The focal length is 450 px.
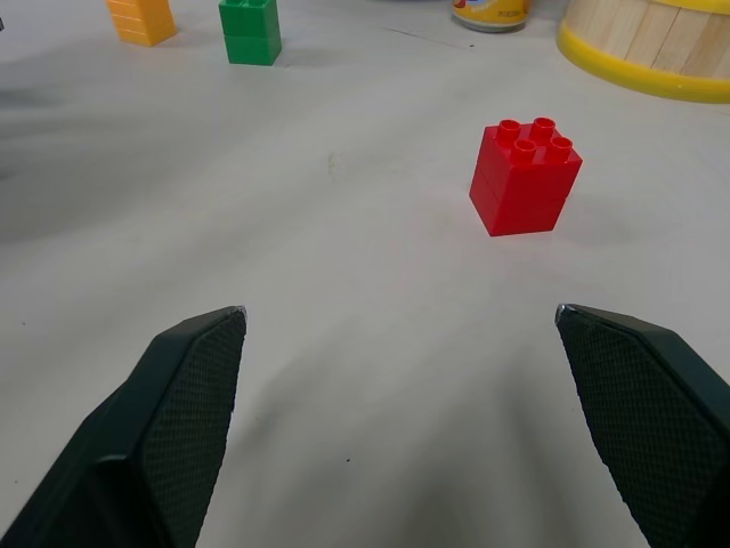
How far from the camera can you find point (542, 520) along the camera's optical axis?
111 mm

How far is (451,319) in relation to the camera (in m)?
0.158

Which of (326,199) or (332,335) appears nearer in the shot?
(332,335)

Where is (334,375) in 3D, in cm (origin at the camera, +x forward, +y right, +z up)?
(14.3, -0.8, -3.2)

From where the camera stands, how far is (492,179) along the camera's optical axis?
183 millimetres

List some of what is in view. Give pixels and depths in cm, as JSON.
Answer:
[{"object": "red cube", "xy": [525, 175], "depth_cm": 16.9}]

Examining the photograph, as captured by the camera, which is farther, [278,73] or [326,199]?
[278,73]

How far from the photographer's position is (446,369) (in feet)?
0.472

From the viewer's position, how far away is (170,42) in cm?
33.4

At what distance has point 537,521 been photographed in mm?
111

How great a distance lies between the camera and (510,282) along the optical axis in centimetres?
17.1

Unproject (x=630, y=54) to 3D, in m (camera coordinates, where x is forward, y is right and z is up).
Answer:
(0.290, 0.177, 0.143)

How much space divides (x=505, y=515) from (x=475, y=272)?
88 millimetres

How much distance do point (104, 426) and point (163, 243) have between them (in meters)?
0.140

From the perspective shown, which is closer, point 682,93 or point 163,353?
point 163,353

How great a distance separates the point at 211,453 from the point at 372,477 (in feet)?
0.189

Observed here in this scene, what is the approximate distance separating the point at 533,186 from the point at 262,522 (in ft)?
0.479

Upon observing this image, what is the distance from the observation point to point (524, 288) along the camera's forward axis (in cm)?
16.8
